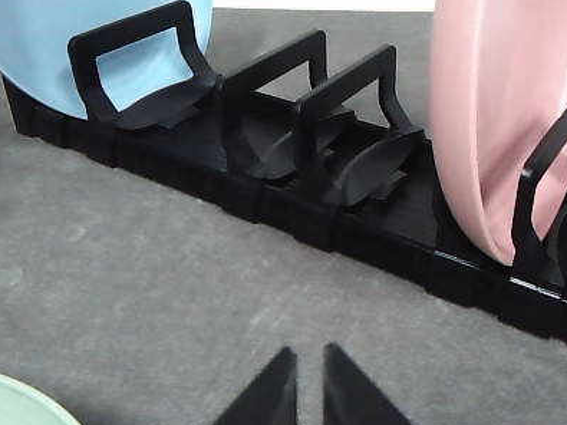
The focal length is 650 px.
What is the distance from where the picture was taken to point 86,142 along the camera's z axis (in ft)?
1.41

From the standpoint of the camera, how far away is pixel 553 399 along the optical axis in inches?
10.16

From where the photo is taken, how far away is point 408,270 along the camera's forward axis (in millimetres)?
316

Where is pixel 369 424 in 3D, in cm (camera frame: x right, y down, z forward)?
(1.1, 2.7, 8.3)

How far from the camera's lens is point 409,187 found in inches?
15.13

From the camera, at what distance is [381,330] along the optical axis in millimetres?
294

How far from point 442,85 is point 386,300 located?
0.375ft

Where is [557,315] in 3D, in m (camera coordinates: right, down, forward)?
(0.118, 0.044, 0.277)

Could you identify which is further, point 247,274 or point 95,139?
point 95,139

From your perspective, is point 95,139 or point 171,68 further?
point 171,68

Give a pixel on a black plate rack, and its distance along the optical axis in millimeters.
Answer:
(339, 187), 349 millimeters

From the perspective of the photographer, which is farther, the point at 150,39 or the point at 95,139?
the point at 150,39

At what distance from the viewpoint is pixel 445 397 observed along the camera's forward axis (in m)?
0.26

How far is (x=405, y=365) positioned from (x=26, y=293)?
184 mm

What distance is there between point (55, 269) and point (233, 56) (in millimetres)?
305

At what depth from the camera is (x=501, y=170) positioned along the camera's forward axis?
329 millimetres

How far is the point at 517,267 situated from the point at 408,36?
1.273 feet

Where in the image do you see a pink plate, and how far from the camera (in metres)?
(526,29), 0.335 metres

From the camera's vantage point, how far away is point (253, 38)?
0.62 metres
